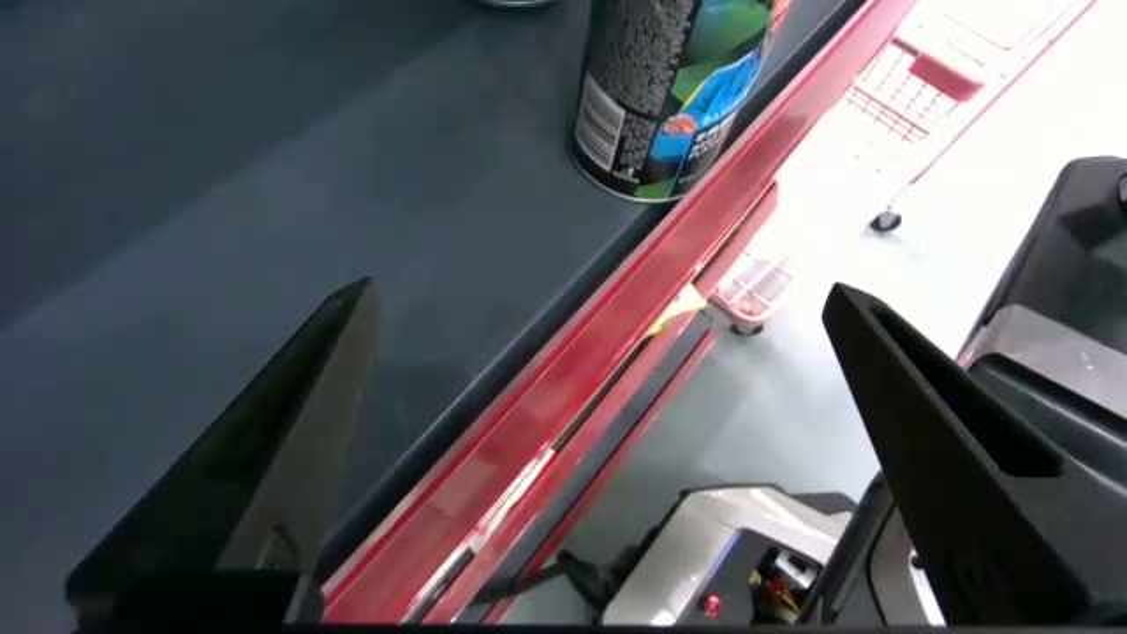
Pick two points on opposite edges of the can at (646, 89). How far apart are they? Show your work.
Actual size: about 6.3 cm
Endpoints: (582, 79), (742, 105)
Size in pixels = sqrt((742 - 582)^2 + (105 - 79)^2) = 162 px
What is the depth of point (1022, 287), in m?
0.439
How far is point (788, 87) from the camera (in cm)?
29.0
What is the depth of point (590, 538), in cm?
106.4
